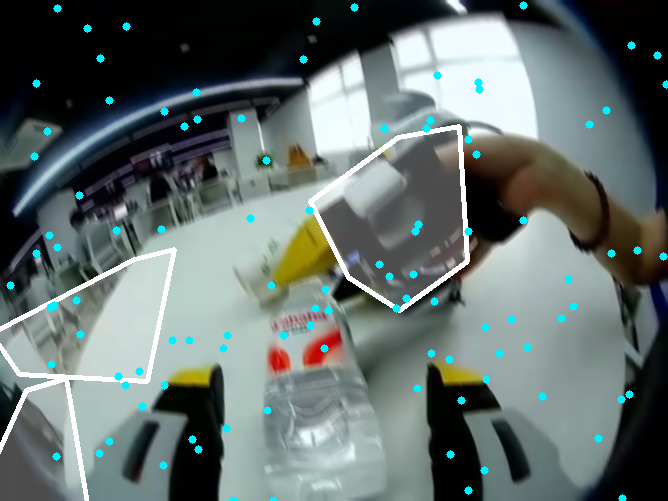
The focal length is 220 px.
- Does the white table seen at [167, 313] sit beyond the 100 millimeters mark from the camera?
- yes
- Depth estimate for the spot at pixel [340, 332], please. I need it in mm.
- 123 millimeters
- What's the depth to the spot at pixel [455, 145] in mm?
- 115 millimeters
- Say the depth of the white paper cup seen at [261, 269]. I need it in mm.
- 226 millimeters
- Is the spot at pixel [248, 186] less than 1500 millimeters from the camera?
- no
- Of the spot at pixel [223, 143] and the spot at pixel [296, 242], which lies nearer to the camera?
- the spot at pixel [296, 242]
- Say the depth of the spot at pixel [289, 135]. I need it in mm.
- 4748 millimeters
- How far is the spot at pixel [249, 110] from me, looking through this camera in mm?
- 4527 millimeters
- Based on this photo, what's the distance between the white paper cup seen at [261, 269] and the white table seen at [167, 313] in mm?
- 171 millimeters
